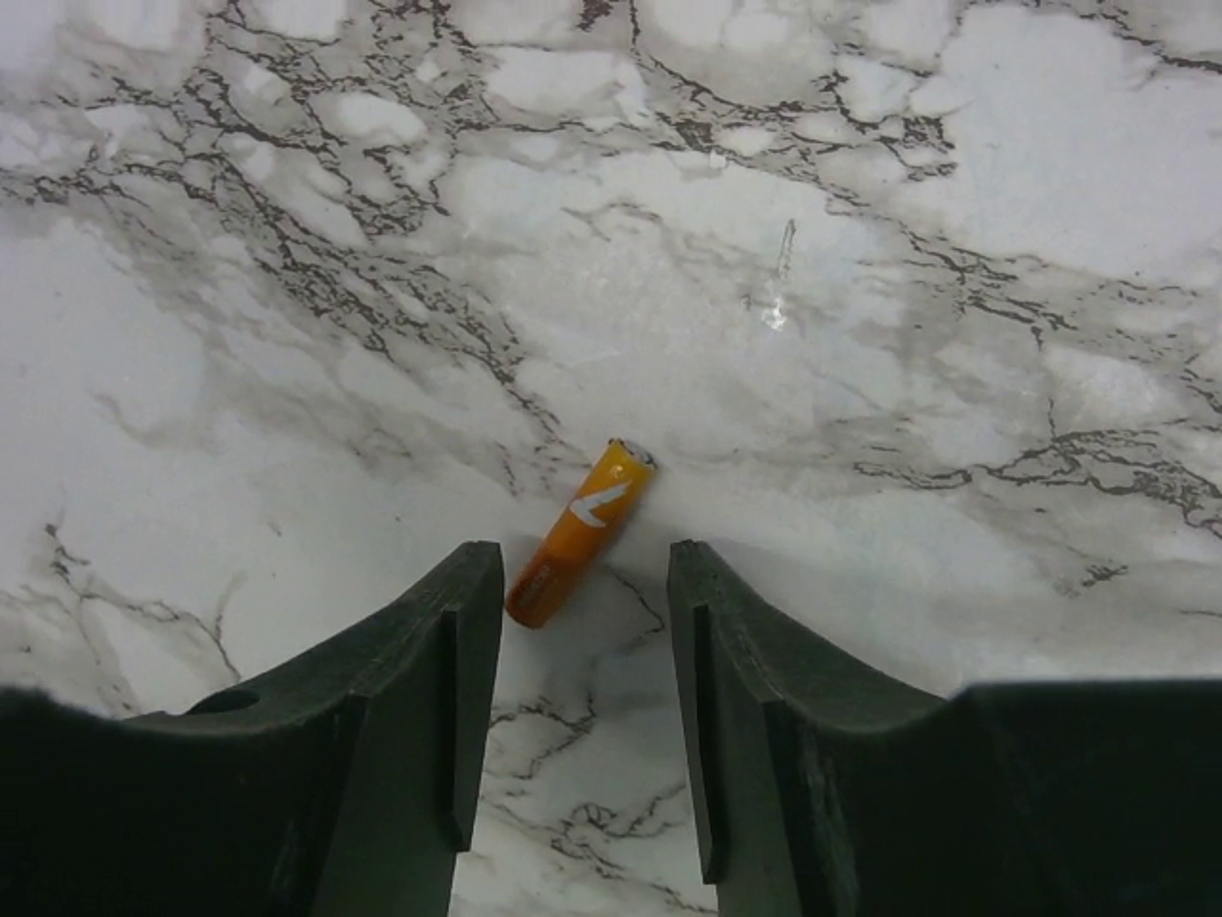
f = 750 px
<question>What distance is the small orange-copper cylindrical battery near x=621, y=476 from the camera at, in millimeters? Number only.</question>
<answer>146</answer>
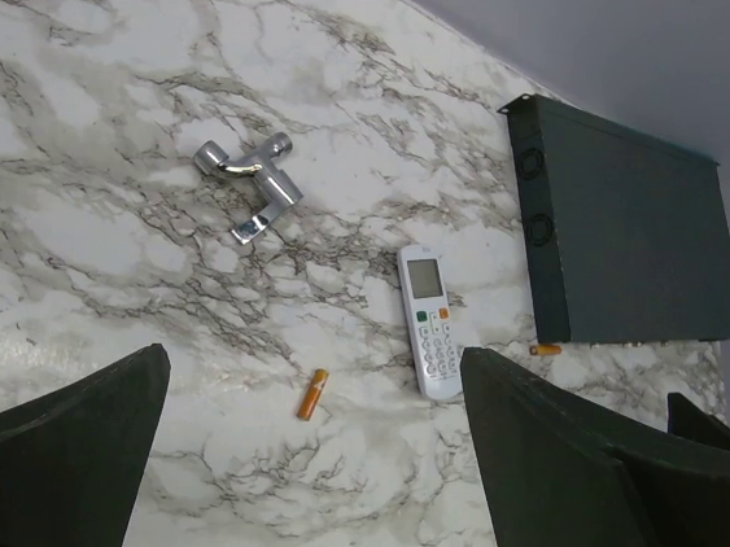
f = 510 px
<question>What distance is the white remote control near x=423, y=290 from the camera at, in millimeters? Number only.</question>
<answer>473</answer>
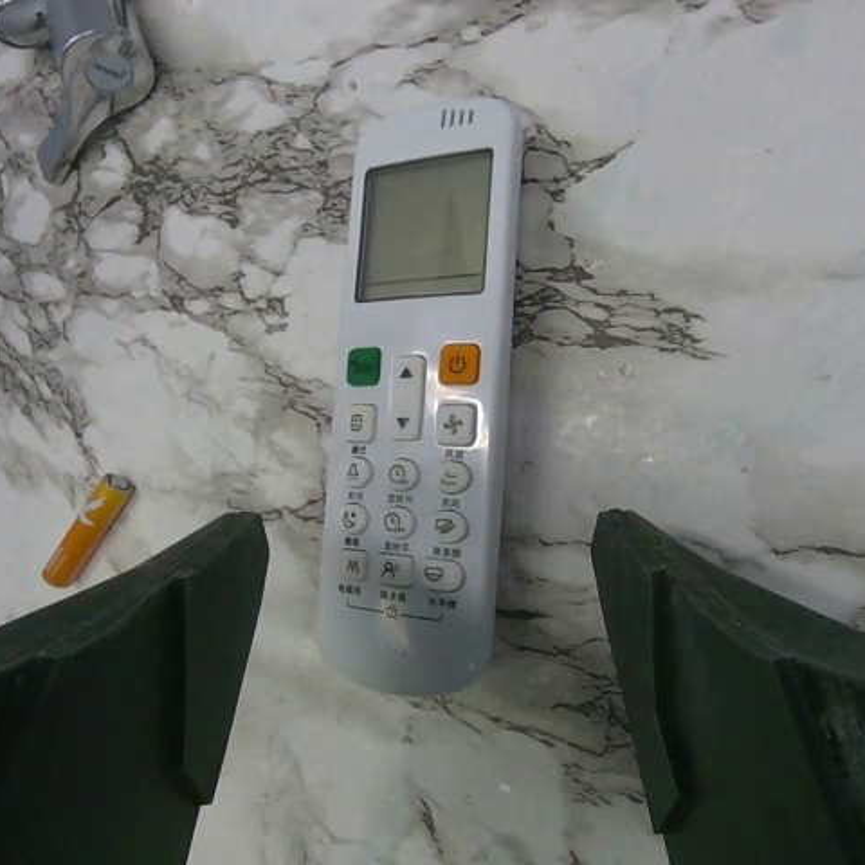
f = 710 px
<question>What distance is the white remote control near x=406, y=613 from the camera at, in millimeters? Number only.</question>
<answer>166</answer>
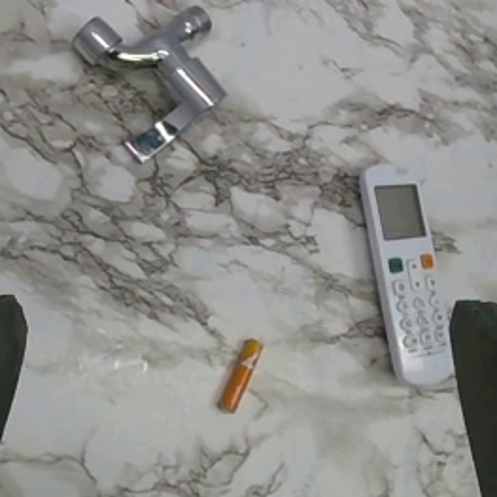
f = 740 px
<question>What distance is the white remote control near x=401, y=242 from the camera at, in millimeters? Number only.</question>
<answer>483</answer>
